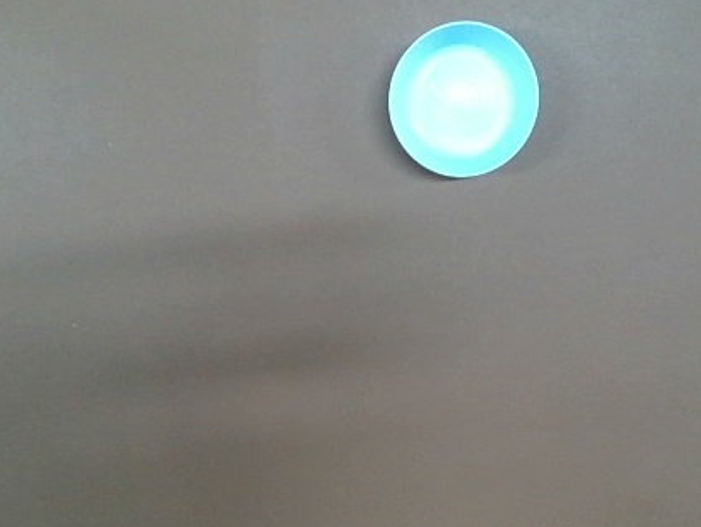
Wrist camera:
Depth estimate for pixel (211, 380), please. (in centimeters)
63.5
How much distance separates the camera from pixel (624, 409)? (in centimeters)
60.4
In this picture, how far from the camera is pixel (624, 416)? (in centimeters)
60.6
how far is it pixel (624, 416) to pixel (570, 206)
(in centimeters)
21.1
I'd like the distance from the camera to pixel (495, 419). (in centimeters)
61.8
